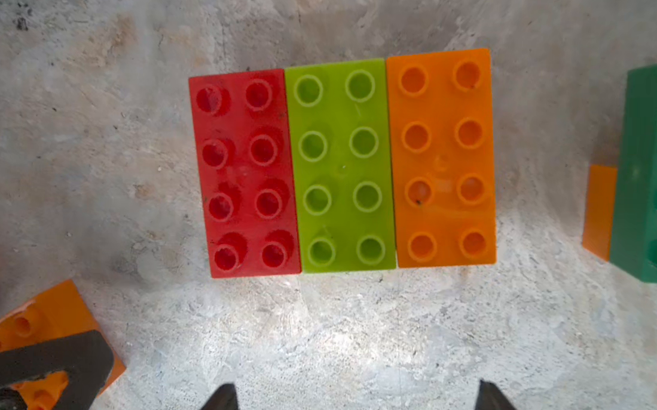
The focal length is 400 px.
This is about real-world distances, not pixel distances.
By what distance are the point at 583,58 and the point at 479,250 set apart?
8.8 centimetres

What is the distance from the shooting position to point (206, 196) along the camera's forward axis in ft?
0.452

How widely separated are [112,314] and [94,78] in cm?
10.0

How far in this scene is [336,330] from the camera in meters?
0.183

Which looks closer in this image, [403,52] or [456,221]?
[456,221]

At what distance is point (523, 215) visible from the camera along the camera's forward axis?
0.161 meters

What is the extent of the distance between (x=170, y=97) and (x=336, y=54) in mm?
74

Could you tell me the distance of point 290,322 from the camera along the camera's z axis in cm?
18.5

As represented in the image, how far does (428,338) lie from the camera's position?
0.177 metres

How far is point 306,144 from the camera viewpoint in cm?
12.9

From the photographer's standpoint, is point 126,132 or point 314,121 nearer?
point 314,121

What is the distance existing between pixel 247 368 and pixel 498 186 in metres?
0.134

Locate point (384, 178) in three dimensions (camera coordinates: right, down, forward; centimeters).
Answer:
(1.8, -0.8, 12.7)

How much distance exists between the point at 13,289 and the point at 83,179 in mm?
64

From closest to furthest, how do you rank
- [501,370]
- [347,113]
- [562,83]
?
[347,113]
[562,83]
[501,370]

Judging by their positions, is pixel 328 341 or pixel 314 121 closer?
pixel 314 121

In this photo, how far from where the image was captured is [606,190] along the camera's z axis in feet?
0.468

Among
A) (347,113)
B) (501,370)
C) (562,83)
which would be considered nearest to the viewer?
(347,113)

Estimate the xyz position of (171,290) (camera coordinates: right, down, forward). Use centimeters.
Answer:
(-7.0, 3.5, 19.1)

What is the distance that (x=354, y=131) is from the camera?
0.123 m

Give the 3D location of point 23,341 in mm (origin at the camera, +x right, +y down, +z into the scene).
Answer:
(-125, 52, 180)

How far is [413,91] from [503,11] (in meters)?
0.065

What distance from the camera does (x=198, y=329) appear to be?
0.630 ft
